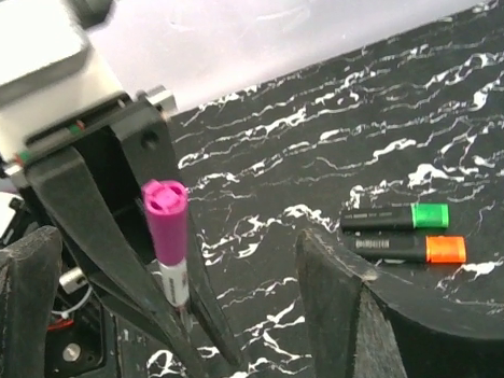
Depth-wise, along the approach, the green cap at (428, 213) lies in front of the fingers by 198 millimeters.
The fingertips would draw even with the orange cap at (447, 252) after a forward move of 151 millimeters.
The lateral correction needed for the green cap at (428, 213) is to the right.
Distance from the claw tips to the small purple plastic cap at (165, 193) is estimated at 21 millimeters.
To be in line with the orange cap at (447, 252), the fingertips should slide 248 millimeters right.
